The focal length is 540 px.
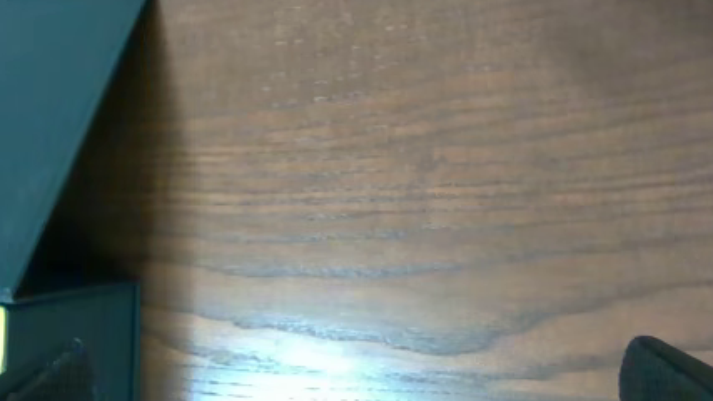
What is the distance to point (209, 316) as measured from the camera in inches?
11.06

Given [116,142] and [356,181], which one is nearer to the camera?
[356,181]

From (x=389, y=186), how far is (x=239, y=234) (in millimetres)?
82

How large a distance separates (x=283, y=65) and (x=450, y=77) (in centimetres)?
8.4

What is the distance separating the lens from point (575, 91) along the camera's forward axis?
0.764 feet

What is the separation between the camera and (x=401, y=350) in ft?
0.828

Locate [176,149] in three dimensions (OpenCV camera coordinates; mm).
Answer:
(-97, -27, 289)

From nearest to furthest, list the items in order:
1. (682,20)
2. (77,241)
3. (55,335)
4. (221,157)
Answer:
(682,20) → (55,335) → (221,157) → (77,241)

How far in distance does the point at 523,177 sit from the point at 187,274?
17.6cm

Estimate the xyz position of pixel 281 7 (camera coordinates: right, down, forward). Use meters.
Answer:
(-0.038, -0.098, 0.273)

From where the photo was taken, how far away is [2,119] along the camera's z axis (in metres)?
0.269

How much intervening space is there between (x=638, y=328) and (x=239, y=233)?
0.187 meters

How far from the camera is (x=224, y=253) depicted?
279 mm

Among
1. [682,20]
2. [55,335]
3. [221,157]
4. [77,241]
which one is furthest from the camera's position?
[77,241]

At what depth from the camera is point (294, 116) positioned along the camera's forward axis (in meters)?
0.269

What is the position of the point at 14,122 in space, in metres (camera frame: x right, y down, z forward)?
(-0.171, -0.039, 0.266)

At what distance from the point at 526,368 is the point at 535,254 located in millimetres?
49

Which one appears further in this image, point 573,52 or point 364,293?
point 364,293

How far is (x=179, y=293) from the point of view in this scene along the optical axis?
28.6 centimetres

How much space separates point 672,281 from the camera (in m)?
0.222

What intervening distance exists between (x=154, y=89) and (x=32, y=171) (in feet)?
0.253

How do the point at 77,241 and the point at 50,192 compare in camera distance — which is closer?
the point at 50,192

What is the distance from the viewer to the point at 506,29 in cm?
24.1
